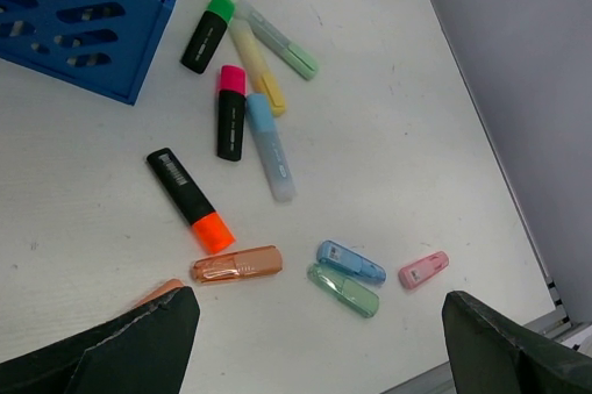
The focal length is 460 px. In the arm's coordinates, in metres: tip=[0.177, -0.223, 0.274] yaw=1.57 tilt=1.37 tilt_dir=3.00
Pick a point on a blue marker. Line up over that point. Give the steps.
Blue marker: at (336, 256)
Where the gripper would land: (128, 390)
Gap right in the image ≈ 0.174 m
Gap up in the image ≈ 0.147 m
Image right, in the arm's axes = (cos(yaw), sin(yaw)) = (cos(1.57), sin(1.57)) = (0.001, 1.000)
Image up, in the arm's axes = (-sin(yaw), cos(yaw)) = (-1.000, 0.001)
Move = gap right × image right + gap up × image up = 0.174 × (0.001, 1.000) + 0.147 × (-1.000, 0.001) = (-0.147, 0.174) m
Target = tip + move = (0.177, -0.223) + (-0.147, 0.174) = (0.030, -0.049) m
Distance to move = √((-0.147)² + 0.174²) = 0.228 m
Already lined up (within 0.02 m)? 0.228 ≥ 0.02, so no
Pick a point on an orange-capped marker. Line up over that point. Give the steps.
Orange-capped marker: at (212, 233)
Where the gripper would land: (128, 390)
Gap right in the image ≈ 0.041 m
Gap up in the image ≈ 0.136 m
Image right, in the arm's axes = (cos(yaw), sin(yaw)) = (cos(1.57), sin(1.57)) = (0.001, 1.000)
Image up, in the arm's axes = (-sin(yaw), cos(yaw)) = (-1.000, 0.001)
Move = gap right × image right + gap up × image up = 0.041 × (0.001, 1.000) + 0.136 × (-1.000, 0.001) = (-0.136, 0.041) m
Target = tip + move = (0.177, -0.223) + (-0.136, 0.041) = (0.041, -0.182) m
Distance to move = √((-0.136)² + 0.041²) = 0.142 m
Already lined up (within 0.02 m)? 0.142 ≥ 0.02, so no
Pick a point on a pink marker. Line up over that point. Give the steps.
Pink marker: at (421, 270)
Where the gripper would land: (128, 390)
Gap right in the image ≈ 0.294 m
Gap up in the image ≈ 0.159 m
Image right, in the arm's axes = (cos(yaw), sin(yaw)) = (cos(1.57), sin(1.57)) = (0.001, 1.000)
Image up, in the arm's axes = (-sin(yaw), cos(yaw)) = (-1.000, 0.001)
Move = gap right × image right + gap up × image up = 0.294 × (0.001, 1.000) + 0.159 × (-1.000, 0.001) = (-0.159, 0.294) m
Target = tip + move = (0.177, -0.223) + (-0.159, 0.294) = (0.018, 0.071) m
Distance to move = √((-0.159)² + 0.294²) = 0.334 m
Already lined up (within 0.02 m)? 0.334 ≥ 0.02, so no
